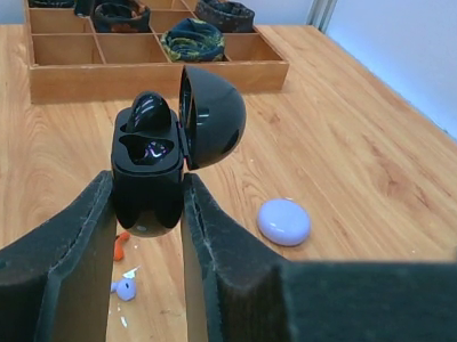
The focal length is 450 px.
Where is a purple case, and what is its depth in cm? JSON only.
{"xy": [285, 221], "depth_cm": 40.8}
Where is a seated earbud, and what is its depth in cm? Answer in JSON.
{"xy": [147, 114], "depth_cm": 13.0}
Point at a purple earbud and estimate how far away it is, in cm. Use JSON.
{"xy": [127, 287], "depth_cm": 34.5}
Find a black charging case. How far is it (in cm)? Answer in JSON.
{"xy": [150, 179], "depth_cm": 11.7}
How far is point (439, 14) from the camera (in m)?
0.645
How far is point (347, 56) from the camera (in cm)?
78.0
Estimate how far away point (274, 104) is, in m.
0.614
